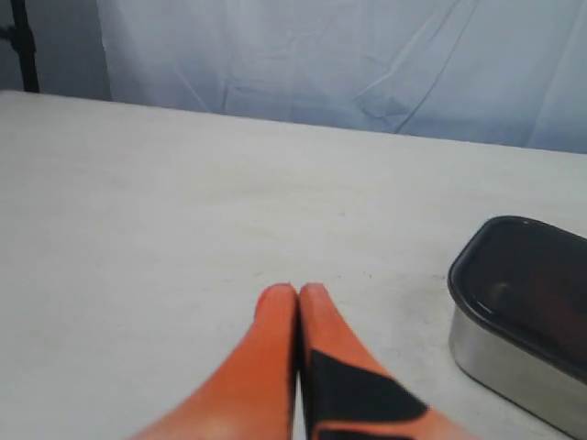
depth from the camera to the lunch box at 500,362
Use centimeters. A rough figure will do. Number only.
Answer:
30
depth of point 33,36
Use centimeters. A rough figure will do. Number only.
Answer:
69
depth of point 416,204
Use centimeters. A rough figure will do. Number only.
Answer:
53
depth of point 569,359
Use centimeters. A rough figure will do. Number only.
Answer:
26
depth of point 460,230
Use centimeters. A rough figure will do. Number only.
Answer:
49
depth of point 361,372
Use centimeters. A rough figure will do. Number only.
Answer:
8
